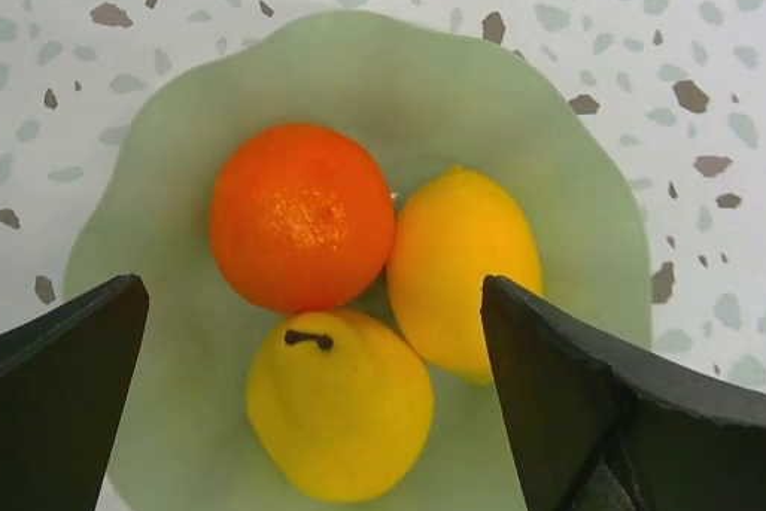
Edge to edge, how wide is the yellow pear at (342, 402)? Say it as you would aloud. seventy-six millimetres
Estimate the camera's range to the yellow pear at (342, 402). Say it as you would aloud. one hundred ninety-seven millimetres
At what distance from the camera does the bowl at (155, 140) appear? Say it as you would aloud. two hundred twenty-one millimetres
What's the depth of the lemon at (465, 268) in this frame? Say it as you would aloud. two hundred twenty-two millimetres
